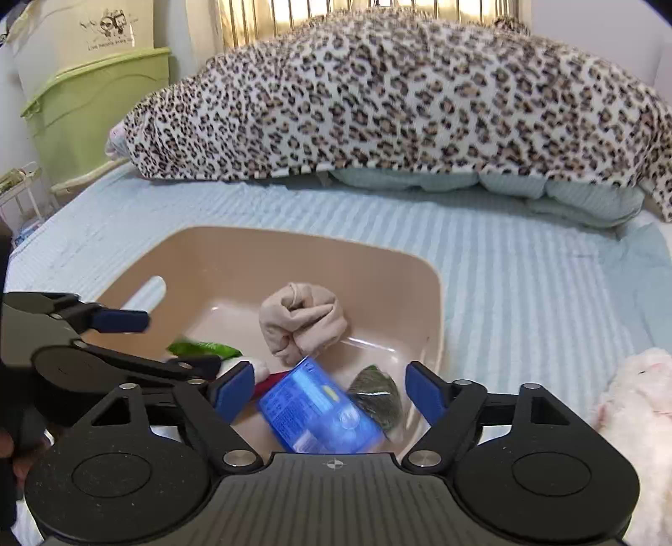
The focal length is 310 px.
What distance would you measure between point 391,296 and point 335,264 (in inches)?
2.46

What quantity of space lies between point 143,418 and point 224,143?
694mm

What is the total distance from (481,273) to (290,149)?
0.429 metres

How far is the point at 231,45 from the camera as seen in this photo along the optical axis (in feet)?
3.968

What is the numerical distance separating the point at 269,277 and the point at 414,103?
378 mm

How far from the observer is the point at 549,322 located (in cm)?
32.5

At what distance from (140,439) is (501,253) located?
0.487m

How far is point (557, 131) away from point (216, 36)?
160.0 cm

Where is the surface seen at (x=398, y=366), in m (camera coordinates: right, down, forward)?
(0.064, 0.074, 0.312)

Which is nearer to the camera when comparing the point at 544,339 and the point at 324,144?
the point at 544,339

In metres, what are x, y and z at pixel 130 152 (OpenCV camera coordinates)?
(-0.596, -0.411, 0.698)

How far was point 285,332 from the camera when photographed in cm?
28.9

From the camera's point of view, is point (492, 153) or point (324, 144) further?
point (324, 144)

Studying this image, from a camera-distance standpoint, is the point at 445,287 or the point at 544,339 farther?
the point at 445,287

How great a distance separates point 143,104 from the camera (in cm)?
68.8

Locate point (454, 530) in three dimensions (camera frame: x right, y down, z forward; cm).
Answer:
(1.9, 3.8, 3.7)

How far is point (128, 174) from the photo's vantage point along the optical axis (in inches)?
35.29

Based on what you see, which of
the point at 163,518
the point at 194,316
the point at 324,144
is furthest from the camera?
the point at 324,144

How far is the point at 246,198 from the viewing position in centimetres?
61.4

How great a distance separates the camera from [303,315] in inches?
10.78

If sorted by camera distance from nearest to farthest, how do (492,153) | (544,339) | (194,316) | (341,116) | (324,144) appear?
(544,339) < (194,316) < (492,153) < (341,116) < (324,144)

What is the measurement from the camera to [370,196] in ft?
1.926

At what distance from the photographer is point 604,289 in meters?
0.355
